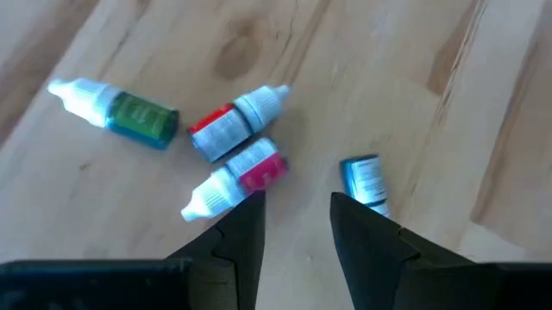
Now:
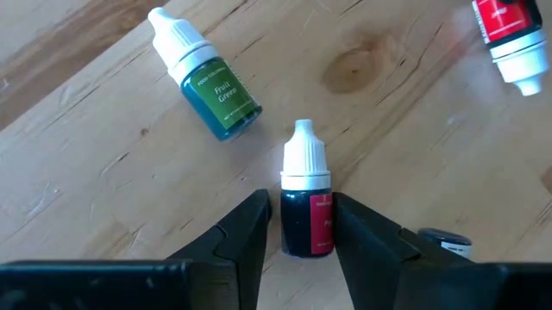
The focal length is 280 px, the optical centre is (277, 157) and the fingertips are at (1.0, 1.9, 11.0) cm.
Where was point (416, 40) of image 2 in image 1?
[282, 13]
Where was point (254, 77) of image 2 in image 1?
[158, 93]
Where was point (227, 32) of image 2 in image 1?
[119, 67]
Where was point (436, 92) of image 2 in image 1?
[315, 47]
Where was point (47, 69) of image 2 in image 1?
out of view
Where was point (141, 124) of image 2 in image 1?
[77, 163]
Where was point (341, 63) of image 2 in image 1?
[226, 53]
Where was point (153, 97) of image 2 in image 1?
[83, 140]
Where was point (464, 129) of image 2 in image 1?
[349, 70]
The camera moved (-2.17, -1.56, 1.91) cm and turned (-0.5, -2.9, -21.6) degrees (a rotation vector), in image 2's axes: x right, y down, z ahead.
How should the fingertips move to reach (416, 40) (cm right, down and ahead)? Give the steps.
Same point in image 1: (282, 13)
Lens distortion: small
Corrected for the turn = (282, 13) rotated by (0.5, 2.9, 21.6) degrees = (350, 24)
Parallax in x = 350 − 416 = -66 px
Pixels from centre = 350 − 277 = 73 px
Depth = (focal length × move right − pixels from centre × move ahead) / parallax = (280 × (-2.17) − 73 × 1.91) / (-66) = (-607.6 − 139.43) / (-66) = -747.03 / (-66) = 11.3 cm
Right of the camera = (x − centre x) × depth / focal length = (416 − 277) × 11.3 / 280 = 5.6 cm
Down from the camera = (y − centre y) × depth / focal length = (40 − 157) × 11.3 / 280 = -4.7 cm
From the fingertips = (right, down, depth) − fingertips = (5.6, -4.7, 11.3) − (1.0, 1.9, 11.0) = (4.6, -6.6, 0.3) cm
Between the fingers? no
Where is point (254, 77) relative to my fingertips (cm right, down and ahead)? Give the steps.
Same point in image 1: (158, 93)
Lens distortion: small
Corrected for the turn = (158, 93) rotated by (0.5, 2.9, 21.6) degrees = (205, 55)
Parallax in x = 205 − 254 = -49 px
Pixels from centre = 205 − 277 = -72 px
Depth = (focal length × move right − pixels from centre × move ahead) / parallax = (280 × (-2.17) − (-72) × 1.91) / (-49) = (-607.6 − (-137.52)) / (-49) = -470.08 / (-49) = 9.6 cm
Right of the camera = (x − centre x) × depth / focal length = (254 − 277) × 9.6 / 280 = -0.8 cm
Down from the camera = (y − centre y) × depth / focal length = (77 − 157) × 9.6 / 280 = -2.7 cm
From the fingertips = (right, down, depth) − fingertips = (-0.8, -2.7, 9.6) − (1.0, 1.9, 11.0) = (-1.8, -4.6, -1.4) cm
Between the fingers? no
